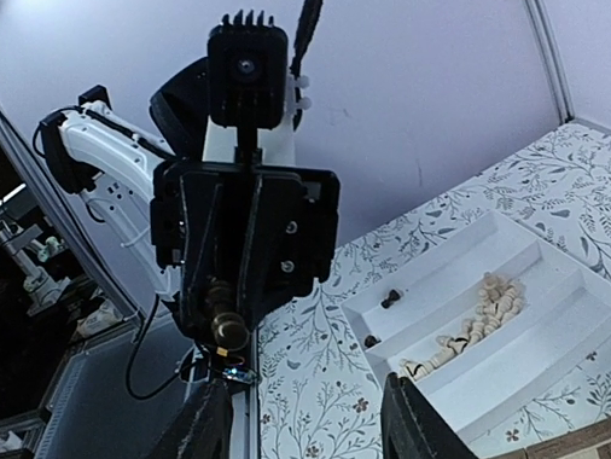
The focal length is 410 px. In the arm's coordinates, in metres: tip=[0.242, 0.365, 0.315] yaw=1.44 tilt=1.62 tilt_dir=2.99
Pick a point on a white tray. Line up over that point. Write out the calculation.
White tray: at (574, 309)
Where the gripper would land: below the picture
Error right in the picture ≈ 0.189 m
Error up in the picture ≈ 0.227 m
Picture right, in the arm's axes = (cos(yaw), sin(yaw)) = (cos(1.44), sin(1.44)) = (0.130, 0.991)
Picture up, in the arm's axes = (-sin(yaw), cos(yaw)) = (-0.991, 0.130)
Move = error right × picture right + error up × picture up = 0.189 × (0.130, 0.991) + 0.227 × (-0.991, 0.130) = (-0.200, 0.217) m
New position = tip + move = (0.242, 0.365) + (-0.200, 0.217) = (0.042, 0.582) m
Distance to move = √((-0.200)² + 0.217²) = 0.295 m
Lined up before moving (within 0.02 m)? 0.295 ≥ 0.02, so no
